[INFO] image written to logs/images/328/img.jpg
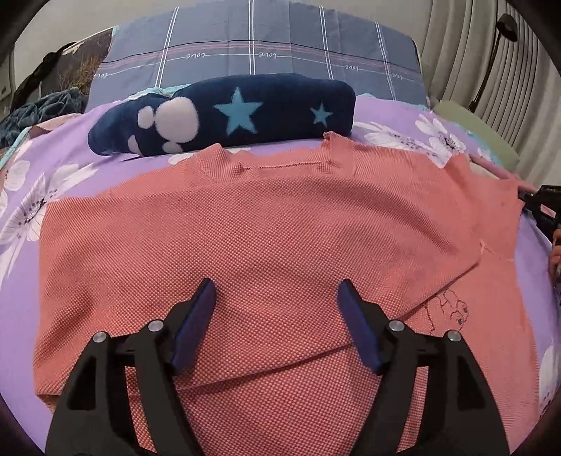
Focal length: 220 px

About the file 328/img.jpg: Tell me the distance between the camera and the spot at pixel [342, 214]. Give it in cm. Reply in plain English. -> Its depth is about 14.7 cm.
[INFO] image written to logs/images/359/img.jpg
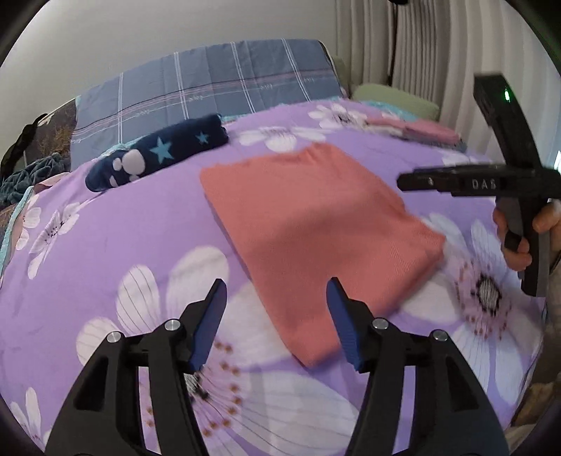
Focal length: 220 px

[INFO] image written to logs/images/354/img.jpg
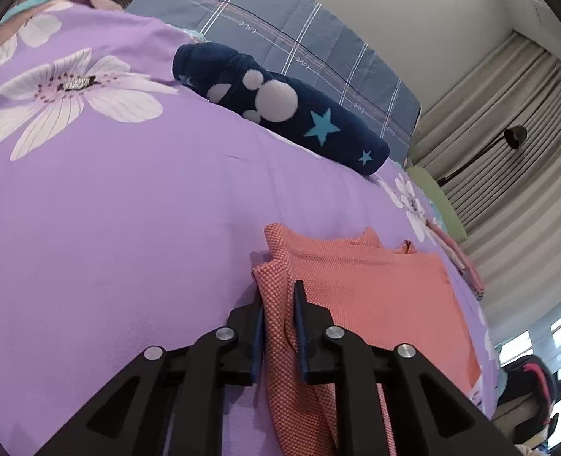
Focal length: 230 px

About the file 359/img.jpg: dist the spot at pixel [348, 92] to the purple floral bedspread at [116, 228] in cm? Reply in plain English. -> It comes to 146.4 cm.
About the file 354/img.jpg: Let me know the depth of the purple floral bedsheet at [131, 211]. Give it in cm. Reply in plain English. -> It's 10.0 cm away.
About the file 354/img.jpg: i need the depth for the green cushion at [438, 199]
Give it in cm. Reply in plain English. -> Depth: 109.4 cm.
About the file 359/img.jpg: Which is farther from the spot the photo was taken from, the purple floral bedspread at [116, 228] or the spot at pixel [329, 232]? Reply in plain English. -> The purple floral bedspread at [116, 228], it's more distant.
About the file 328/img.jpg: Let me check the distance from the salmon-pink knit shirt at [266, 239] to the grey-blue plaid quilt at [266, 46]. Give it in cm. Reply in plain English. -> They're about 79.7 cm apart.
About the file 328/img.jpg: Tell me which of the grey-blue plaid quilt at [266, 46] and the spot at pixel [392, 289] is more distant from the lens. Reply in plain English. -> The more distant is the grey-blue plaid quilt at [266, 46].
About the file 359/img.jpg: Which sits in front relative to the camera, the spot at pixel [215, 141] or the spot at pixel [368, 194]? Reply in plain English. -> Going with the spot at pixel [368, 194].
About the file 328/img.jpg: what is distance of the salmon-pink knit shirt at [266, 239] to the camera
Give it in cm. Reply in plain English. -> That's 12.8 cm.
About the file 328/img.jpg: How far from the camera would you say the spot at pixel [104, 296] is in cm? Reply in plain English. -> 8.9 cm.
